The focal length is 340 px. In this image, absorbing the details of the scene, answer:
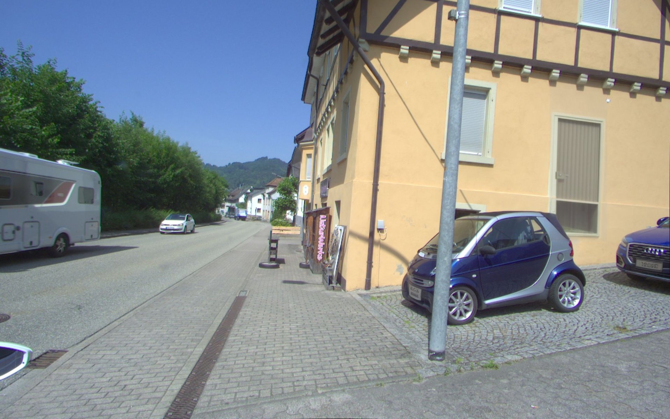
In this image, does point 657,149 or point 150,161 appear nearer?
point 657,149

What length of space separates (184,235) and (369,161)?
1846 centimetres

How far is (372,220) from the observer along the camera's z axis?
7.37 m

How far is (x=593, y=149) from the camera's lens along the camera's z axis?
8.22 metres

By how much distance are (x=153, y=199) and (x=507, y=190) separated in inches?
1417

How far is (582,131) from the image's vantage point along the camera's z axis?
8.36 metres

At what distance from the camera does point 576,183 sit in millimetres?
8169

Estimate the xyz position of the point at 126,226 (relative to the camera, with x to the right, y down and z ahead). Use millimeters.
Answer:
(-14888, 702, 24447)

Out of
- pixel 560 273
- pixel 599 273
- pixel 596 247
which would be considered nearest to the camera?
pixel 560 273

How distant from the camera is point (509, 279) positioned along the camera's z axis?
499 centimetres

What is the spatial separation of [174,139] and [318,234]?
38.1 m

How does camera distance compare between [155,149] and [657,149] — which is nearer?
[657,149]

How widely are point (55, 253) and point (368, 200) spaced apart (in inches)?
410

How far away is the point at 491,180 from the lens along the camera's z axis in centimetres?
796

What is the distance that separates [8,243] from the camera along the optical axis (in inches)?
328

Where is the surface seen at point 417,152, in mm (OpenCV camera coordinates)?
(1831, -1361, 7658)

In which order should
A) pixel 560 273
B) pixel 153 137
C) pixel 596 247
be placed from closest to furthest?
pixel 560 273 < pixel 596 247 < pixel 153 137

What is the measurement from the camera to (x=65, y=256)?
406 inches

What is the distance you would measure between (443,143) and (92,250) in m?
12.1

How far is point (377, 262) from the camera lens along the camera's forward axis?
752 centimetres

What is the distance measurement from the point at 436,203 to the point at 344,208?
211 centimetres

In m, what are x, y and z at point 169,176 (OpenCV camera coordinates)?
(-17.67, -4.06, 36.42)

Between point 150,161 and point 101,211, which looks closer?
point 101,211
